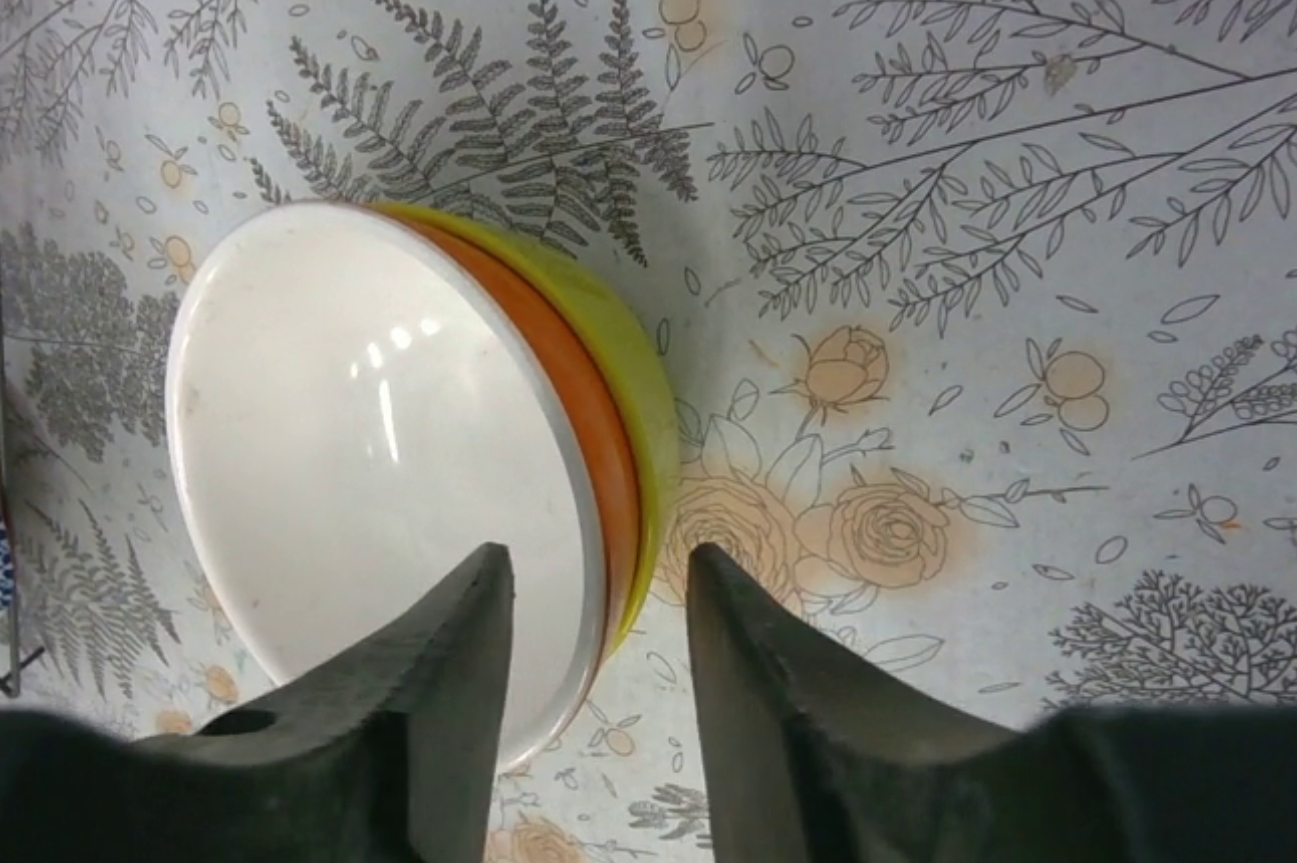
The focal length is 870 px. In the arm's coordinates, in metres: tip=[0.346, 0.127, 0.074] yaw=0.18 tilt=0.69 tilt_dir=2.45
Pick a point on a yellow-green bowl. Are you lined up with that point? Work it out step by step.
Yellow-green bowl: pixel (585, 302)
Going straight down, the gripper lands at: (604, 554)
Error right in the picture ≈ -0.018 m
Error up in the picture ≈ 0.038 m
Picture right, in the arm's axes = (cos(yaw), sin(yaw)) = (cos(0.18), sin(0.18)) = (0.984, 0.179)
Picture up, in the arm's axes = (-sin(yaw), cos(yaw)) = (-0.179, 0.984)
Move = error right × picture right + error up × picture up = -0.018 × (0.984, 0.179) + 0.038 × (-0.179, 0.984) = (-0.025, 0.034) m
New position = tip + move = (0.346, 0.127) + (-0.025, 0.034) = (0.321, 0.161) m
Length of the move = √((-0.025)² + 0.034²) = 0.042 m
Lined up (within 0.02 m)? 0.042 ≥ 0.02, so no
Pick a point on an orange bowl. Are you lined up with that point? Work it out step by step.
Orange bowl: pixel (579, 384)
Going straight down, the gripper lands at: (604, 554)
Error right in the picture ≈ -0.006 m
Error up in the picture ≈ 0.029 m
Picture right, in the arm's axes = (cos(yaw), sin(yaw)) = (cos(0.18), sin(0.18)) = (0.984, 0.179)
Picture up, in the arm's axes = (-sin(yaw), cos(yaw)) = (-0.179, 0.984)
Move = error right × picture right + error up × picture up = -0.006 × (0.984, 0.179) + 0.029 × (-0.179, 0.984) = (-0.011, 0.027) m
New position = tip + move = (0.346, 0.127) + (-0.011, 0.027) = (0.335, 0.154) m
Length of the move = √((-0.011)² + 0.027²) = 0.029 m
Lined up (within 0.02 m)? 0.029 ≥ 0.02, so no
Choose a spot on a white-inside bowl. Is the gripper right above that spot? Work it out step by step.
White-inside bowl: pixel (372, 442)
Going straight down, the gripper lands at: (604, 554)
Error right in the picture ≈ -0.088 m
Error up in the picture ≈ -0.006 m (as if seen from straight overhead; perspective puts the point's pixel above the landing spot)
Picture right, in the arm's axes = (cos(yaw), sin(yaw)) = (cos(0.18), sin(0.18)) = (0.984, 0.179)
Picture up, in the arm's axes = (-sin(yaw), cos(yaw)) = (-0.179, 0.984)
Move = error right × picture right + error up × picture up = -0.088 × (0.984, 0.179) + (-0.006) × (-0.179, 0.984) = (-0.086, -0.022) m
New position = tip + move = (0.346, 0.127) + (-0.086, -0.022) = (0.260, 0.105) m
Length of the move = √((-0.086)² + (-0.022)²) = 0.089 m
Lined up (within 0.02 m)? 0.089 ≥ 0.02, so no
